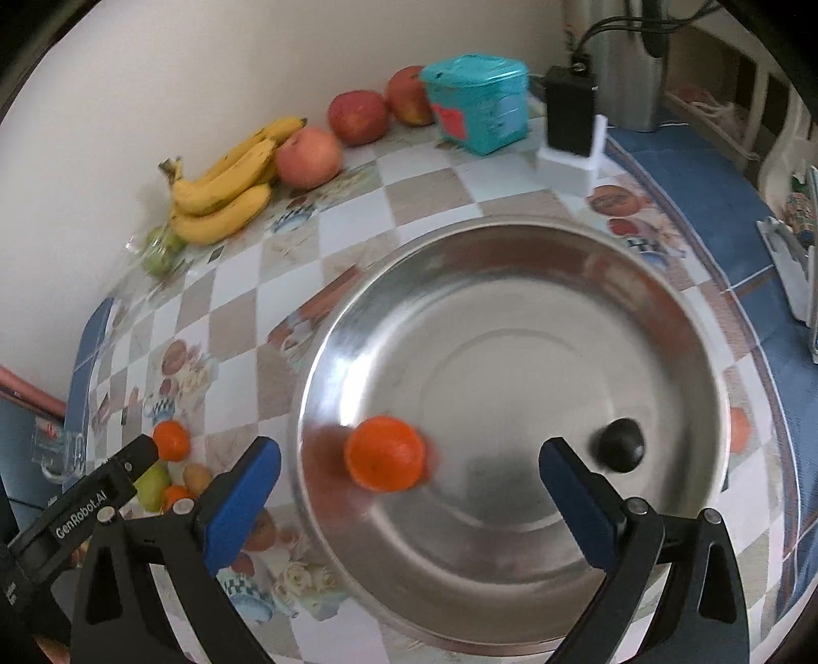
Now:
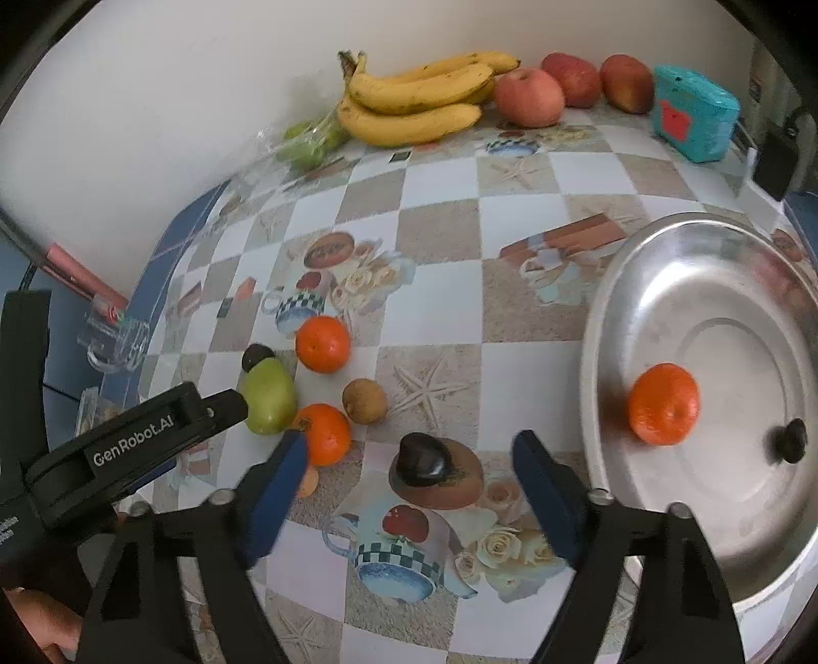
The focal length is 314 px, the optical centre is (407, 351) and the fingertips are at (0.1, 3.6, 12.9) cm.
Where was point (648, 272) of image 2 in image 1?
[372, 322]
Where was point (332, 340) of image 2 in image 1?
[173, 438]
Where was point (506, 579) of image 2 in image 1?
[312, 603]
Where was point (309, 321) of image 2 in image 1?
[158, 426]
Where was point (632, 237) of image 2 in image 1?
[348, 295]
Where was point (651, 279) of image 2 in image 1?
[381, 325]
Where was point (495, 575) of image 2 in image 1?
[302, 599]
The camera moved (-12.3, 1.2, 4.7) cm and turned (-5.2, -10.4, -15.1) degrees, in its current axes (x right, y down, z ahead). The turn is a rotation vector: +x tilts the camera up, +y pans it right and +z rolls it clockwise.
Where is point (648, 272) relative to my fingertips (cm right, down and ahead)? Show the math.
Same point in image 1: (372, 322)
Lens distortion: too large to triangulate
Depth ≈ 14.1 cm
Right of the camera ≈ 14.2 cm
Down from the camera ≈ -4.6 cm
Offset = (right, down, depth) − fingertips = (14.2, -4.6, 14.1) − (0.1, 3.6, 12.9) = (14.1, -8.2, 1.2) cm
Would closing now pinch that exact spot? no
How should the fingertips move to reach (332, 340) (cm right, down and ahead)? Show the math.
Same point in image 1: (173, 438)
Lens distortion: too large to triangulate
Depth ≈ 19.2 cm
Right of the camera = (x − centre x) × depth / focal length = (332 − 407) × 19.2 / 314 = -4.6 cm
Down from the camera = (y − centre y) × depth / focal length = (340 − 351) × 19.2 / 314 = -0.7 cm
Offset = (right, down, depth) − fingertips = (-4.6, -0.7, 19.2) − (0.1, 3.6, 12.9) = (-4.7, -4.3, 6.3) cm
Would closing now pinch that exact spot? no
